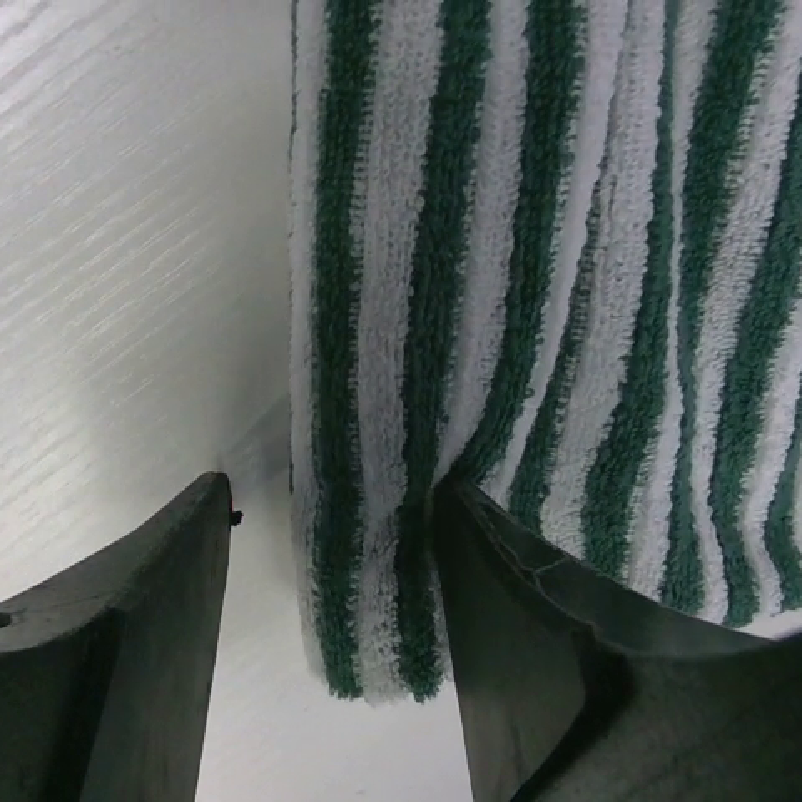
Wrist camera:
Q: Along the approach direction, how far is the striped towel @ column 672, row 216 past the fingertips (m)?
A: Around 0.027 m forward.
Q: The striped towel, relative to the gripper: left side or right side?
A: Pretty sure it's right.
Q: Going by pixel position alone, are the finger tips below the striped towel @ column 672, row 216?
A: Yes.
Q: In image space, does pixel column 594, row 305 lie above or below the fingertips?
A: In the image, pixel column 594, row 305 is above the fingertips.
